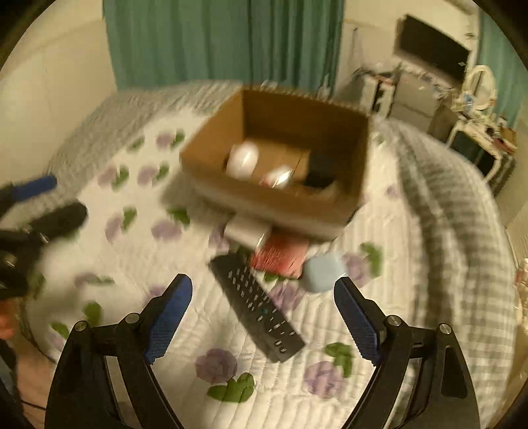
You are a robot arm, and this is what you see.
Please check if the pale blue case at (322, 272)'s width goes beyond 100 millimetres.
No
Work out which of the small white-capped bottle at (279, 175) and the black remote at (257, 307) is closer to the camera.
The black remote
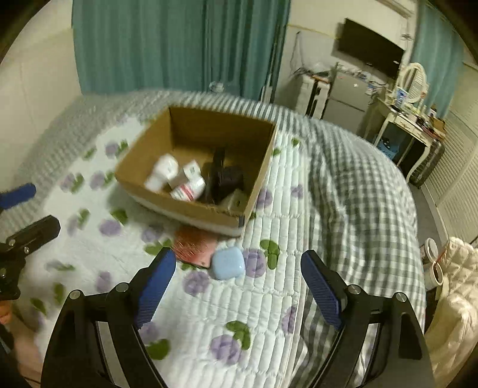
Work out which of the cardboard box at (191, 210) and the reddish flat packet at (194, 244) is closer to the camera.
The cardboard box
